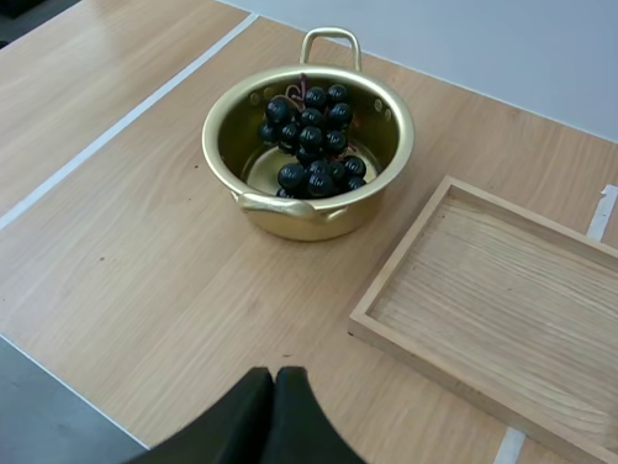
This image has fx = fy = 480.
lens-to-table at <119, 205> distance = 17.2 inches.
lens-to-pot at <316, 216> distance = 13.2 inches.
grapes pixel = <311, 136>
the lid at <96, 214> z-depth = No lid visible.
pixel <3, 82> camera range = 21.8 inches.
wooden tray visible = Yes.
